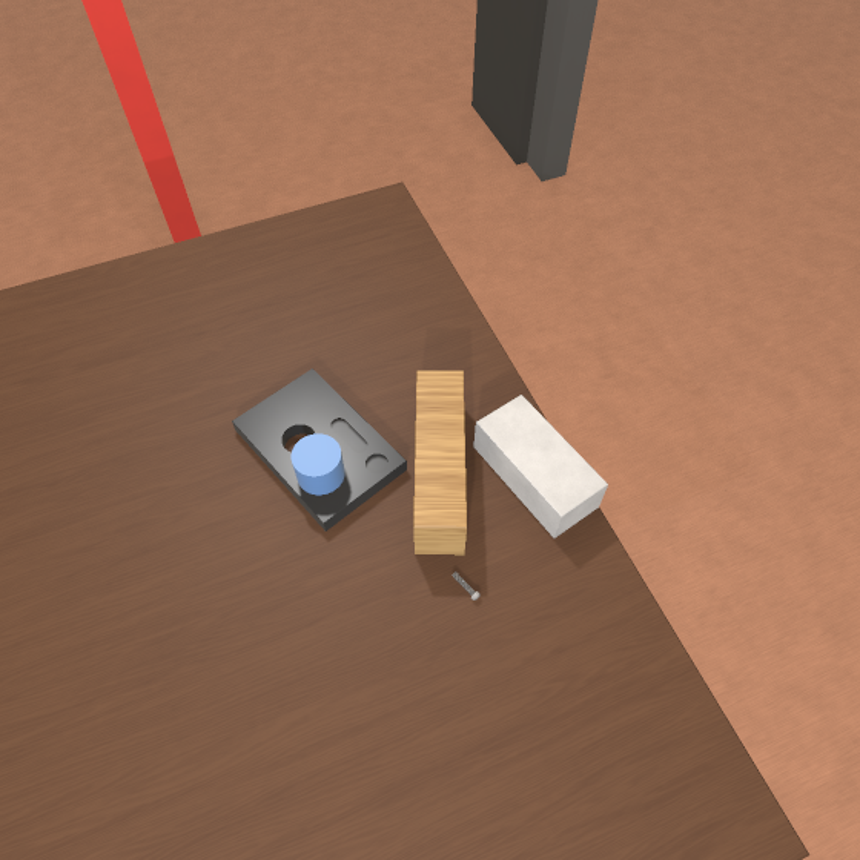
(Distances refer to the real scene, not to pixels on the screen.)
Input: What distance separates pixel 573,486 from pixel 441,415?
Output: approximately 6 inches
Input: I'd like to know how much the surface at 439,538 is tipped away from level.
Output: approximately 90°
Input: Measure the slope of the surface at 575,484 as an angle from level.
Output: approximately 0°
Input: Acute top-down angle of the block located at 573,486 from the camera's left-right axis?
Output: approximately 54°
